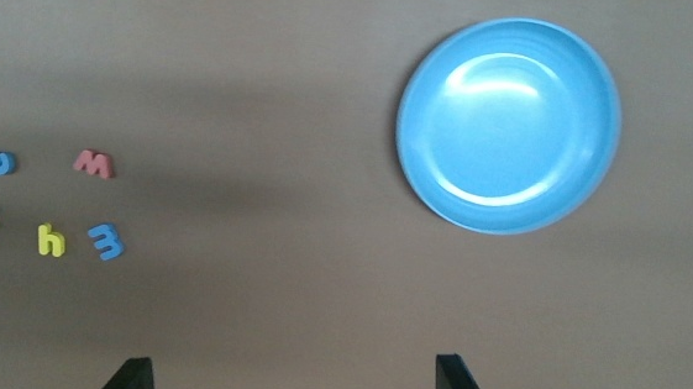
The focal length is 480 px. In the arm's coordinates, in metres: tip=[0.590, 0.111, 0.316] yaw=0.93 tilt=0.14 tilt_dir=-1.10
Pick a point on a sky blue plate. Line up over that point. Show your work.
Sky blue plate: pixel (510, 119)
Where the gripper would land: (333, 172)
Error right in the picture ≈ 0.168 m
Error up in the picture ≈ 0.052 m
Picture right, in the arm's axes = (cos(yaw), sin(yaw)) = (cos(0.93), sin(0.93)) = (0.598, 0.802)
Picture up, in the arm's axes = (-sin(yaw), cos(yaw)) = (-0.802, 0.598)
Move = error right × picture right + error up × picture up = 0.168 × (0.598, 0.802) + 0.052 × (-0.802, 0.598) = (0.059, 0.166) m
Goal = tip + move = (0.590, 0.111) + (0.059, 0.166) = (0.649, 0.277) m
Length of the move = √(0.059² + 0.166²) = 0.176 m
Already lined up (within 0.02 m)? 0.176 ≥ 0.02, so no
